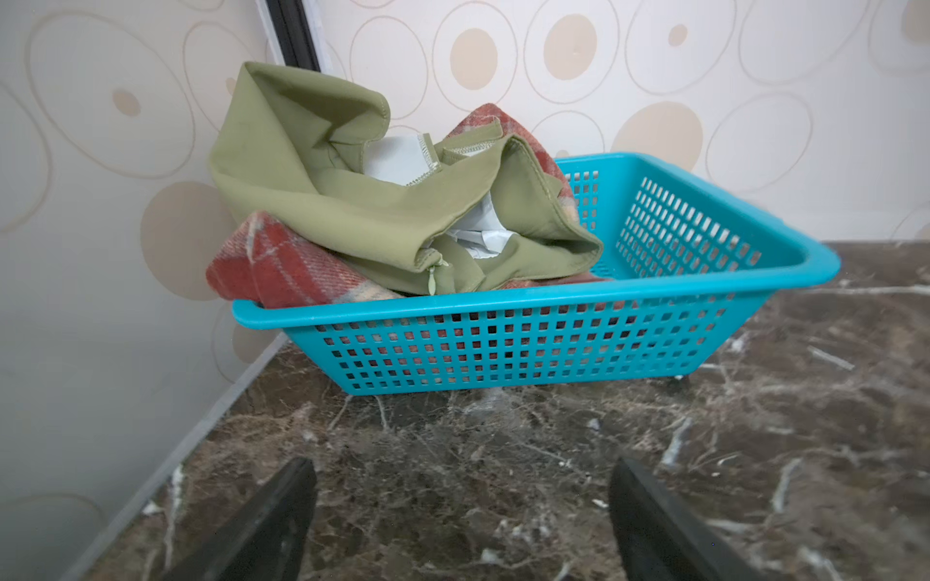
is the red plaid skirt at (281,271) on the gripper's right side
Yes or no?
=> no
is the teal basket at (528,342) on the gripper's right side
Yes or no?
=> yes
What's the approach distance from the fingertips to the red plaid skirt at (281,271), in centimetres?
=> approx. 10.1 centimetres
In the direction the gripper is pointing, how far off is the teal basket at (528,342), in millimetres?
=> approx. 116 millimetres
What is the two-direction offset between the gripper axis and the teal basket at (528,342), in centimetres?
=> right 4.7 centimetres, down 3.7 centimetres
